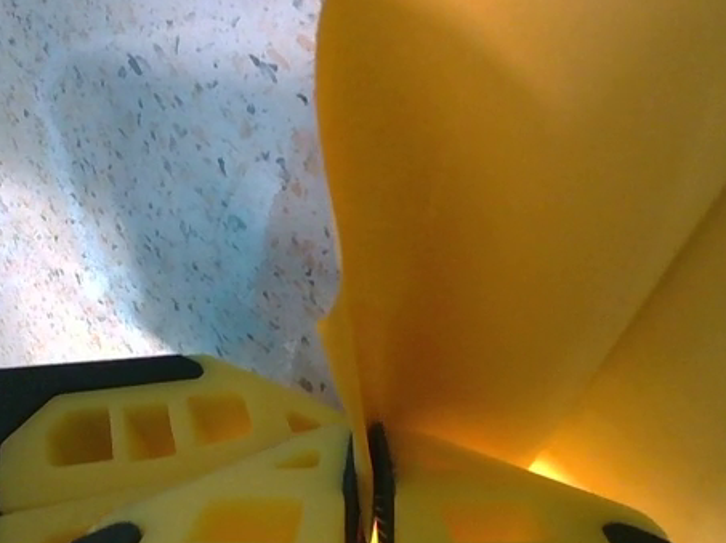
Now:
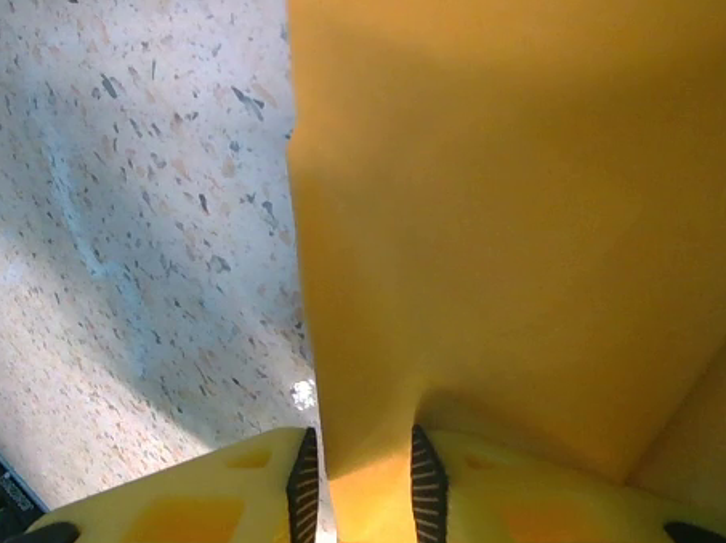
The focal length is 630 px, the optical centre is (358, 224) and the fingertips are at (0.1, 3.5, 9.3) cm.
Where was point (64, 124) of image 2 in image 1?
[91, 104]
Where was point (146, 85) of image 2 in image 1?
[170, 60]
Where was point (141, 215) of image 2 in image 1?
[163, 184]
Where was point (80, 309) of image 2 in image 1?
[101, 286]
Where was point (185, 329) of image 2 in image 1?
[202, 291]
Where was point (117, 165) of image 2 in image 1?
[141, 139]
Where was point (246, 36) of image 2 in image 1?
[262, 7]
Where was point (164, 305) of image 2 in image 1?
[183, 270]
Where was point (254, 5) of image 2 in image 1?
out of view
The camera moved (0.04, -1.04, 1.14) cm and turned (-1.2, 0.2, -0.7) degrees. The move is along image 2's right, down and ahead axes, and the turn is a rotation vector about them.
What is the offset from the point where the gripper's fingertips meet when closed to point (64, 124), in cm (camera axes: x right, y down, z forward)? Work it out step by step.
Match in image 1: (91, 104)
Lens distortion: small
With the camera's turn undone = (91, 104) rotated by (1.2, -0.2, 0.7) degrees = (89, 87)
Disparity in y = 87 - 124 = -37 px
Pixels from centre = 87 - 224 = -137 px
Depth = (focal length · move down - pixels from centre · move ahead) / disparity = (630 · (-1.04) - (-137) · 1.14) / (-37) = (-655.2 - (-156.18)) / (-37) = -499.02 / (-37) = 13.5 cm
Right of the camera = (x - centre x) · depth / focal length = (64 - 358) · 13.5 / 630 = -6.3 cm
Down from the camera = (y - centre y) · depth / focal length = (124 - 224) · 13.5 / 630 = -2.1 cm
Offset = (right, down, depth) - fingertips = (-6.3, -2.1, 13.5) - (0.1, 3.5, 9.3) = (-6.4, -5.6, 4.2) cm
Between the fingers? no
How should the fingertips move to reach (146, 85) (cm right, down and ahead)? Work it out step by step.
Match in image 1: (170, 60)
Lens distortion: small
With the camera's turn undone = (170, 60) rotated by (1.2, -0.2, 0.7) degrees = (169, 43)
Disparity in y = 43 - 85 = -42 px
Pixels from centre = 43 - 224 = -181 px
Depth = (focal length · move down - pixels from centre · move ahead) / disparity = (630 · (-1.04) - (-181) · 1.14) / (-42) = (-655.2 - (-206.34)) / (-42) = -448.86 / (-42) = 10.7 cm
Right of the camera = (x - centre x) · depth / focal length = (146 - 358) · 10.7 / 630 = -3.6 cm
Down from the camera = (y - centre y) · depth / focal length = (85 - 224) · 10.7 / 630 = -2.4 cm
Offset = (right, down, depth) - fingertips = (-3.6, -2.4, 10.7) - (0.1, 3.5, 9.3) = (-3.7, -5.9, 1.4) cm
Between the fingers? no
